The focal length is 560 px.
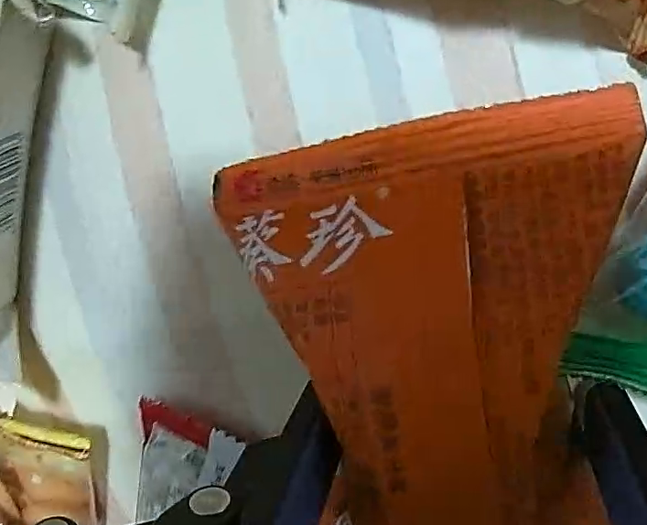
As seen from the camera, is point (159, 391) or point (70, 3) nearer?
point (70, 3)

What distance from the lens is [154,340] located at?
30.1cm

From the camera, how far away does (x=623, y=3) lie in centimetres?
17.9

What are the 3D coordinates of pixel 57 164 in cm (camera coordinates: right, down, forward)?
(-15.5, -5.3, 29.4)

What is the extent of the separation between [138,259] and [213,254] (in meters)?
0.047

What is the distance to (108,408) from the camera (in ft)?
1.067

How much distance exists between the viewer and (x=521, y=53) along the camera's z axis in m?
0.215

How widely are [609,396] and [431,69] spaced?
173 mm

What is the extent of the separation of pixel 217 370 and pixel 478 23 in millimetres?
212

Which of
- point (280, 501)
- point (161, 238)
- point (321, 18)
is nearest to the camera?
point (280, 501)

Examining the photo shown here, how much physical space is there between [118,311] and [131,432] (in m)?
0.078

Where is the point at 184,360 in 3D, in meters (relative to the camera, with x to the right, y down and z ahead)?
(-0.077, 0.052, 0.298)

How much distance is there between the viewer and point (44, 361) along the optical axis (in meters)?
0.332

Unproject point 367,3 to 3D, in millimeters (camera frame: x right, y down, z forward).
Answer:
(15, -113, 230)

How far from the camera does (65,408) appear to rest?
33.8 centimetres

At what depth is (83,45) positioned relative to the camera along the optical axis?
0.274 m

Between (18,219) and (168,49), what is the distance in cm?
13.5

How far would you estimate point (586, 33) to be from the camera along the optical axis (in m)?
0.205

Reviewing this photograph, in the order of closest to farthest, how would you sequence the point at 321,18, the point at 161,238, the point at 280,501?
the point at 280,501 → the point at 321,18 → the point at 161,238

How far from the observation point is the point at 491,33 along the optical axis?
0.713 feet

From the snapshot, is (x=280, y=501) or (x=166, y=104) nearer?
(x=280, y=501)

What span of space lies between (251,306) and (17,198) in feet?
0.510

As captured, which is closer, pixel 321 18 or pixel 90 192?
pixel 321 18
